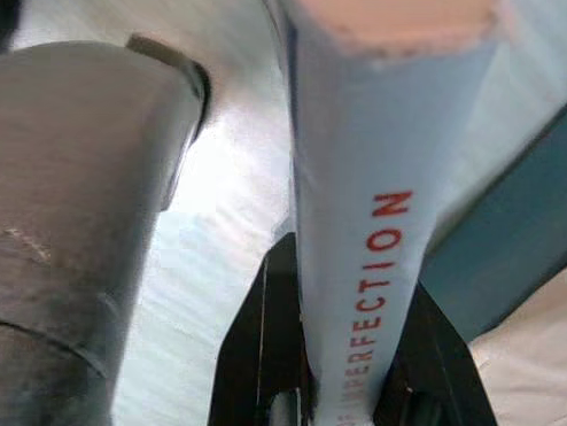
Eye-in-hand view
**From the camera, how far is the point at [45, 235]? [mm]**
100 millimeters

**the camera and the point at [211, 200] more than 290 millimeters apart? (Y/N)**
Y

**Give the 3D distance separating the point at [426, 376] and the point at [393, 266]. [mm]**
23 millimeters

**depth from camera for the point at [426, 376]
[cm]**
7 centimeters

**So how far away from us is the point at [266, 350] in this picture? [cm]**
7 centimeters

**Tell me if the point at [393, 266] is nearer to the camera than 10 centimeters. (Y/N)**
Y

